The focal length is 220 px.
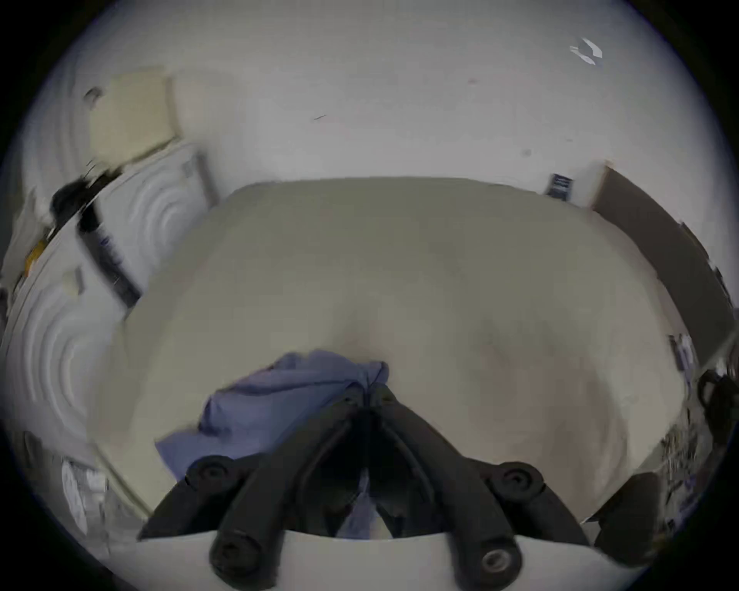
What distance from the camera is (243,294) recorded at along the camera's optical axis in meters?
0.399

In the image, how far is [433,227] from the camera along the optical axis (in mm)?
534

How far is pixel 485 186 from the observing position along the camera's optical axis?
0.794m

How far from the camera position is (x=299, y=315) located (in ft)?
1.183

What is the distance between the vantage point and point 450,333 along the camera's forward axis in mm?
329

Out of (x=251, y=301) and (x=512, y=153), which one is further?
(x=512, y=153)

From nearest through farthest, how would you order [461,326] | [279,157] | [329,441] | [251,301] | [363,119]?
[329,441]
[461,326]
[251,301]
[363,119]
[279,157]

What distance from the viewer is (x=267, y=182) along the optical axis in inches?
35.54

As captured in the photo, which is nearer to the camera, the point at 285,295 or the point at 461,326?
the point at 461,326

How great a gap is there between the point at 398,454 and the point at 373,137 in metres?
1.008

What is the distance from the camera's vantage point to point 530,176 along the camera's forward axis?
80.5cm

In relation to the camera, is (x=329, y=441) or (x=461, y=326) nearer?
(x=329, y=441)

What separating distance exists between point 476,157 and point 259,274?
996mm

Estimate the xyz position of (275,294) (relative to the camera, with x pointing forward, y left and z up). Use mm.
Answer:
(394, 180, 3)

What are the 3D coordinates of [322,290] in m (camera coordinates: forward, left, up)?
(0.397, 0.087, 0.011)

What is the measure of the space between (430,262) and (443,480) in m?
0.427

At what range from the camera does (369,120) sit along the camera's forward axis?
71.0 cm

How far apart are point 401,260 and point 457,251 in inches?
5.52

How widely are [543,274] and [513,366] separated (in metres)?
0.280

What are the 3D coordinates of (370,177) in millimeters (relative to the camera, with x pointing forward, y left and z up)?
(860, -2, 515)

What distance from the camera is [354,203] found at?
648 millimetres

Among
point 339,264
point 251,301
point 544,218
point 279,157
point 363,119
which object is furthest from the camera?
point 279,157

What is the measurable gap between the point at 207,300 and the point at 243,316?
0.421ft
